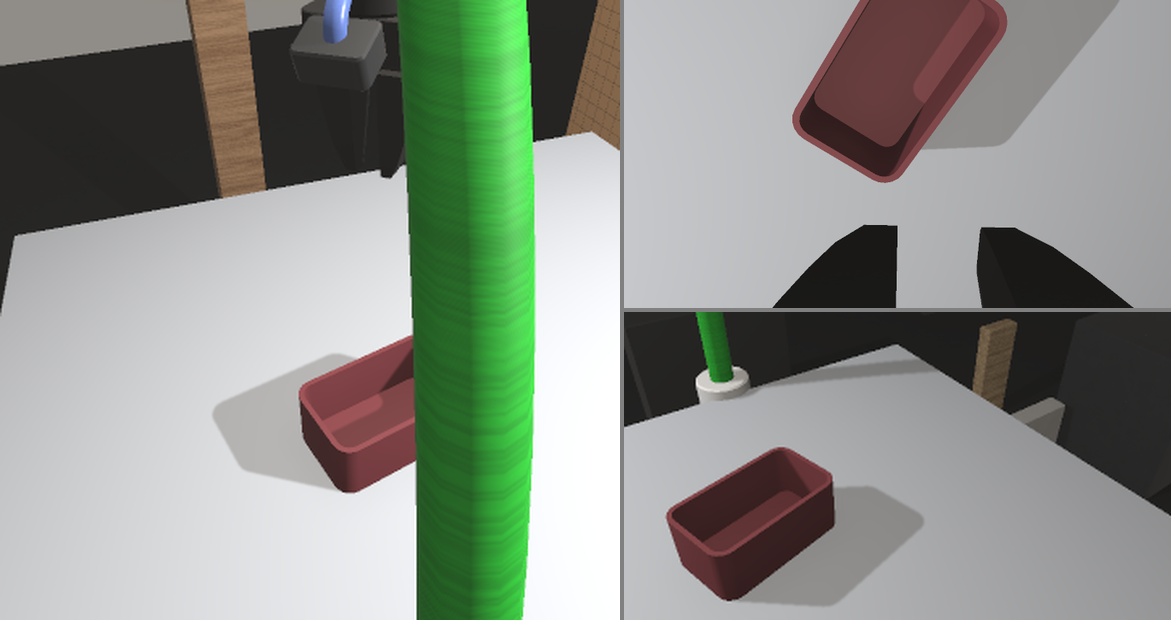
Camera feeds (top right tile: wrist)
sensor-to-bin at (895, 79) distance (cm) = 44.2
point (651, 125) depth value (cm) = 46.6
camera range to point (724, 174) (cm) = 48.6
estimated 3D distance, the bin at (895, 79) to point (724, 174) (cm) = 20.5
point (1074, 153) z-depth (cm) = 47.2
